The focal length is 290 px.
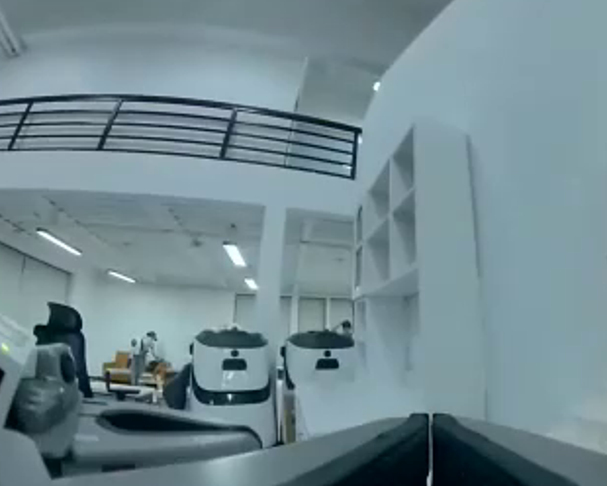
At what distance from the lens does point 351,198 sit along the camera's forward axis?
3342 millimetres

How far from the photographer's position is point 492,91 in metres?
0.95

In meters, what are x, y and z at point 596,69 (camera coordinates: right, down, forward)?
(0.691, -0.497, 0.458)

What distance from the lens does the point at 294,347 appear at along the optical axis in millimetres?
2191

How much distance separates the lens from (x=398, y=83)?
230.8cm

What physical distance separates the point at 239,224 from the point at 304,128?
1.54 meters

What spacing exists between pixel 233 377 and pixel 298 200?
1929mm

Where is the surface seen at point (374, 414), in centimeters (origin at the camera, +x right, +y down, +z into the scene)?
(20.4, 57.8, 89.0)

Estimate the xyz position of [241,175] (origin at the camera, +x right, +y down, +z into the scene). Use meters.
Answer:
(-0.689, -0.731, 3.434)

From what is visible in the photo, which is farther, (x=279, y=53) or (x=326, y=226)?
(x=279, y=53)

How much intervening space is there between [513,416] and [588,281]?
1.608ft

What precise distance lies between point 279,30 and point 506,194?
4.53 meters

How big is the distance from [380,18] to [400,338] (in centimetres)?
446.7

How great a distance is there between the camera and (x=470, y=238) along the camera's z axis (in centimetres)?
97.1

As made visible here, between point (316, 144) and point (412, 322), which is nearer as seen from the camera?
point (412, 322)

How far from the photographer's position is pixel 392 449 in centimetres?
7.5

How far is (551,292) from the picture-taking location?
572mm

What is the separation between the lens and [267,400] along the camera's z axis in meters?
2.12

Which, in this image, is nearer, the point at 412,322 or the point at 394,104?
the point at 412,322

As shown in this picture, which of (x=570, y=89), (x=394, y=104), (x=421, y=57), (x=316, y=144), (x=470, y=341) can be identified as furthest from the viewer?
(x=316, y=144)

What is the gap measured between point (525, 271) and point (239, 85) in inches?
175.79

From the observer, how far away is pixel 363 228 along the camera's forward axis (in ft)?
5.83

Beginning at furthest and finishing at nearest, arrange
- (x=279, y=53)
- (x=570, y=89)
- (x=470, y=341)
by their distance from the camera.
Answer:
(x=279, y=53), (x=470, y=341), (x=570, y=89)
